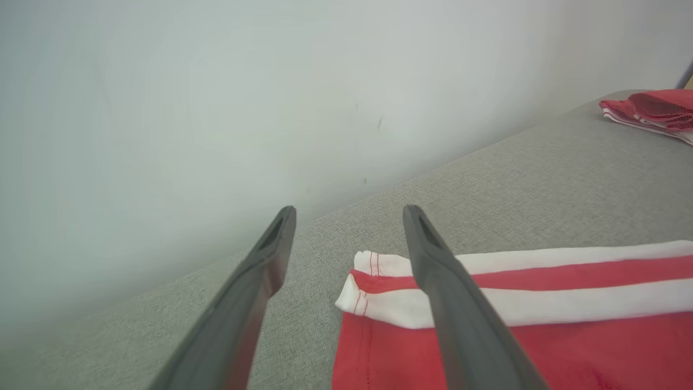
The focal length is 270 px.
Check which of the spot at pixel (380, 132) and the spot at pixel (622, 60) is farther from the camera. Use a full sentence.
Between the spot at pixel (622, 60) and the spot at pixel (380, 132), the one that lies farther from the camera is the spot at pixel (622, 60).
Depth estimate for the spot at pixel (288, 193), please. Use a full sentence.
The spot at pixel (288, 193) appears at a camera distance of 387 mm.
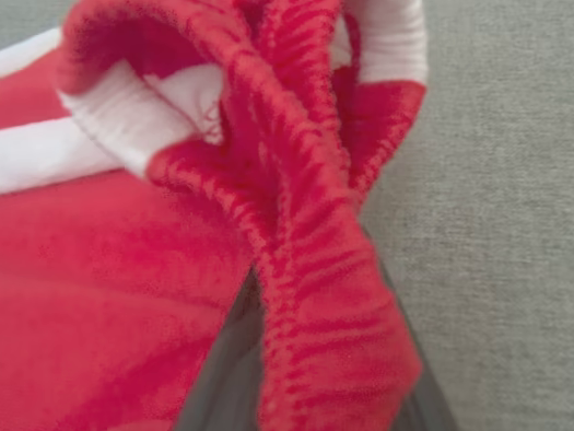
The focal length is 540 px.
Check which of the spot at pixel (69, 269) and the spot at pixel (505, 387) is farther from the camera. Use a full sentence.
Between the spot at pixel (505, 387) and the spot at pixel (69, 269), the one that lies farther from the camera is the spot at pixel (69, 269).
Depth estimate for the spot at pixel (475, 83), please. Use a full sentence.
The spot at pixel (475, 83) appears at a camera distance of 163 mm.
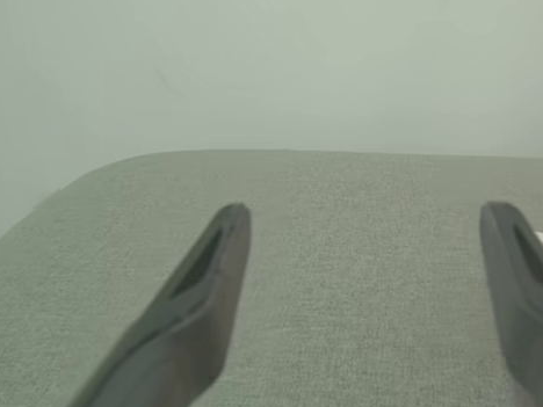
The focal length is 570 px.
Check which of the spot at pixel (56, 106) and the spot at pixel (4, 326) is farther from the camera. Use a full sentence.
Between the spot at pixel (4, 326) and the spot at pixel (56, 106), the one that lies farther from the camera is the spot at pixel (56, 106).
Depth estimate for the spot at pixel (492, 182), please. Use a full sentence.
The spot at pixel (492, 182) appears at a camera distance of 428 mm.
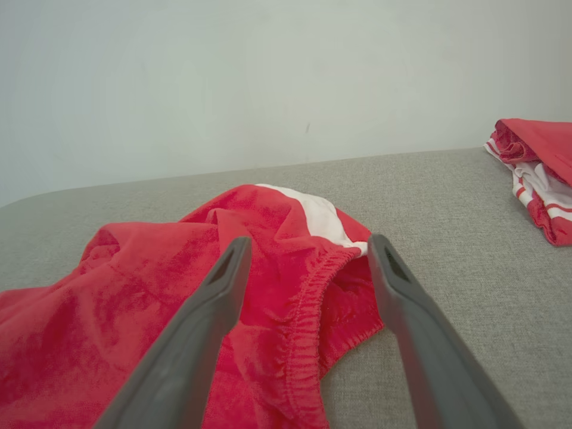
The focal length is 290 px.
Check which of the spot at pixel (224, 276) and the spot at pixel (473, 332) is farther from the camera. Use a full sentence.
Between the spot at pixel (473, 332) and the spot at pixel (224, 276), the one that lies farther from the camera is the spot at pixel (473, 332).
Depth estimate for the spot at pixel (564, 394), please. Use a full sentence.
The spot at pixel (564, 394) appears at a camera distance of 113 mm.
